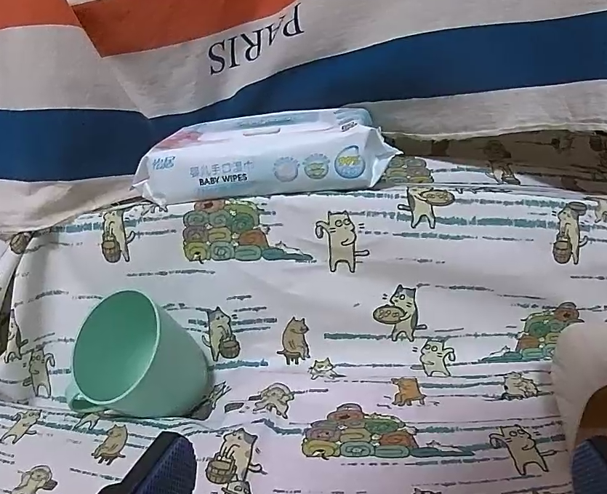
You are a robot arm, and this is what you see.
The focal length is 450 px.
Along the camera's viewing axis, pixel (x=602, y=18) is 28.5cm out.
From where the picture was taken, pixel (x=589, y=158) is about 47.1cm away.
In this photo, of pixel (x=604, y=10) and pixel (x=353, y=71), the more distant one is pixel (x=353, y=71).
Pixel (x=45, y=274) appears at a camera distance of 38.1cm.
Pixel (x=381, y=248) has a depth from the camera of 35.8cm.
Taking depth into account, pixel (x=589, y=158) and pixel (x=381, y=248) are 33.3cm apart.
In this image, the depth of pixel (x=18, y=244) is roughly 35.5cm.
